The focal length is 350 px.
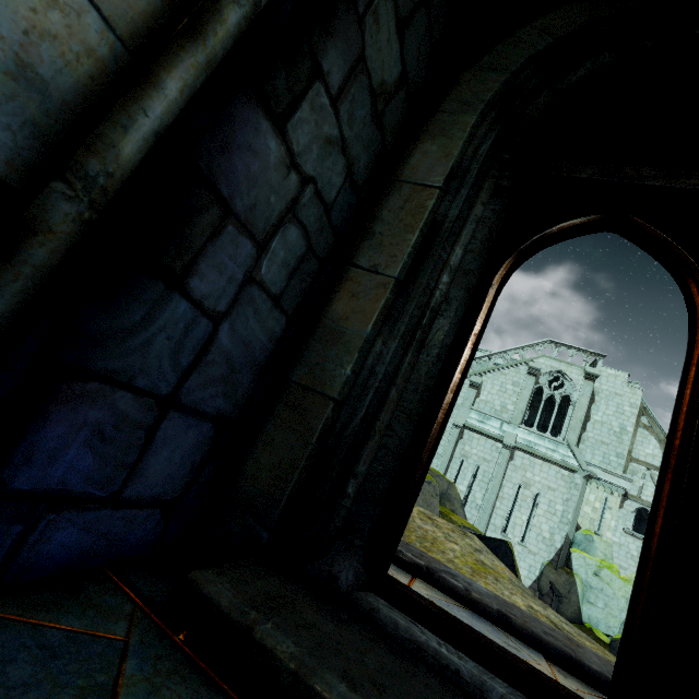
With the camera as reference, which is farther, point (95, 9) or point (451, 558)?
point (451, 558)

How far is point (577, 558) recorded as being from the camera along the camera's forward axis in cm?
1867

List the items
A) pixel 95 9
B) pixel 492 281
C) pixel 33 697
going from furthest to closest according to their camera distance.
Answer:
pixel 492 281
pixel 33 697
pixel 95 9

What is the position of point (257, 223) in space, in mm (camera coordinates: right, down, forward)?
(-362, -495, 1370)

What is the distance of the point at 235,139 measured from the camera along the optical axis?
117 centimetres

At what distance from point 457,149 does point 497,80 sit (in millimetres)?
615

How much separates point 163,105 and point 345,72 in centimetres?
109

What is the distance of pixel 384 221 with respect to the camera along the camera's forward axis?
2041 mm

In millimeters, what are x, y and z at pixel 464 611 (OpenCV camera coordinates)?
(941, 2137, 2855)

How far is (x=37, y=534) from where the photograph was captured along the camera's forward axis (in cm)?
103

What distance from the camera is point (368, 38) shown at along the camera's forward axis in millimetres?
1605

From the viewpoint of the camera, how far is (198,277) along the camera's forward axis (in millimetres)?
1218

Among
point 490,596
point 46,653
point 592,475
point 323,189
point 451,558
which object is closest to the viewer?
point 46,653

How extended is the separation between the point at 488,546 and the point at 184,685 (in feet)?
28.4

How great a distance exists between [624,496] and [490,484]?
379 inches

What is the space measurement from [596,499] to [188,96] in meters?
28.4

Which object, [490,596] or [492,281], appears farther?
[490,596]

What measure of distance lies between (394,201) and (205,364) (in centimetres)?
144

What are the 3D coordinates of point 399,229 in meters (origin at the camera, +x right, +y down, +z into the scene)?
(0.28, -0.68, 1.99)

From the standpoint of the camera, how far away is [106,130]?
0.73m

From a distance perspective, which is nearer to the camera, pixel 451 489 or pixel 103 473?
pixel 103 473

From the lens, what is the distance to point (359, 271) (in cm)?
195

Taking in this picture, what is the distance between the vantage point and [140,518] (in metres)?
1.33
